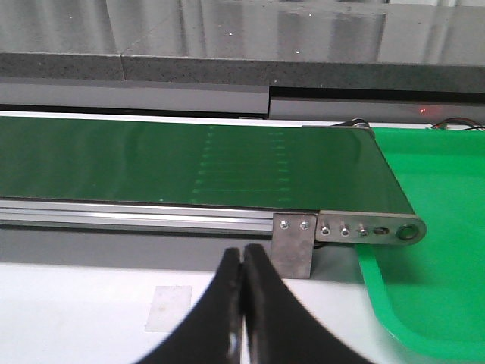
> State the lateral offset of the green tray at pixel (x=433, y=250) with respect to the gripper tips. In centimeters, please. Digits only. Use signs: + is right.
17.5
> If the hand keeps moving straight where it points, how far until the fingertips are level with the green tray at pixel (x=433, y=250)? In centimeters, please. Digits only.
20.7
